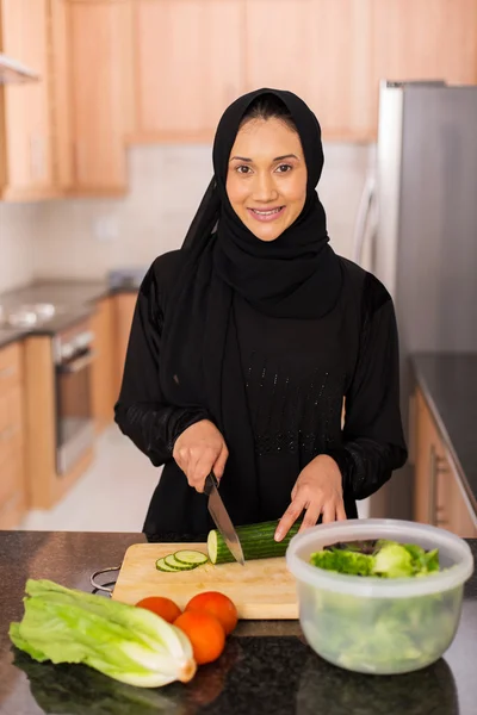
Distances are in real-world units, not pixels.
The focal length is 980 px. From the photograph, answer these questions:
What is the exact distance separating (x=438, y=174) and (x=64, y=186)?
9.19 ft

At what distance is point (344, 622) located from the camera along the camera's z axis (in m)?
1.05

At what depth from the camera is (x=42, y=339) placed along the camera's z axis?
13.8 feet

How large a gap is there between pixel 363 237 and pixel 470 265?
832 mm

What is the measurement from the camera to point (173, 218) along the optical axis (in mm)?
5977

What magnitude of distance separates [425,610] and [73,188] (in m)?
4.88

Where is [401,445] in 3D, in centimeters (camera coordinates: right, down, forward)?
(28, 15, 170)

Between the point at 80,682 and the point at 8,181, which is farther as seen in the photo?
the point at 8,181

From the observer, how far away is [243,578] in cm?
133

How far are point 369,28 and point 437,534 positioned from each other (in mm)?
4676

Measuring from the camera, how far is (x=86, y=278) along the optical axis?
6.05m

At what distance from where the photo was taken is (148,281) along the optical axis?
5.75 ft

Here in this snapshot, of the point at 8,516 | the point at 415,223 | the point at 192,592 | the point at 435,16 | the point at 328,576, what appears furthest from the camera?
the point at 435,16

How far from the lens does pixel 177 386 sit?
1.71m

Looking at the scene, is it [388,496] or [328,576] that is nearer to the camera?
[328,576]

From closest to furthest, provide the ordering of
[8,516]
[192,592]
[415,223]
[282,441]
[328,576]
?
1. [328,576]
2. [192,592]
3. [282,441]
4. [415,223]
5. [8,516]

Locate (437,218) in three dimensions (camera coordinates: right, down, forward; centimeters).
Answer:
(66, -46, 323)

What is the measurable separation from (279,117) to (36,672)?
2.95ft

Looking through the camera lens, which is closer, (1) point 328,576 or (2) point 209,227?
(1) point 328,576

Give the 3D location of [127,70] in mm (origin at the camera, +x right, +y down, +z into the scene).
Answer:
(-629, -1618, 5520)

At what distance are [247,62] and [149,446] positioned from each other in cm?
421

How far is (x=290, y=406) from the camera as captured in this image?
5.59 feet

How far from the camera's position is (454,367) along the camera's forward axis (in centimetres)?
314
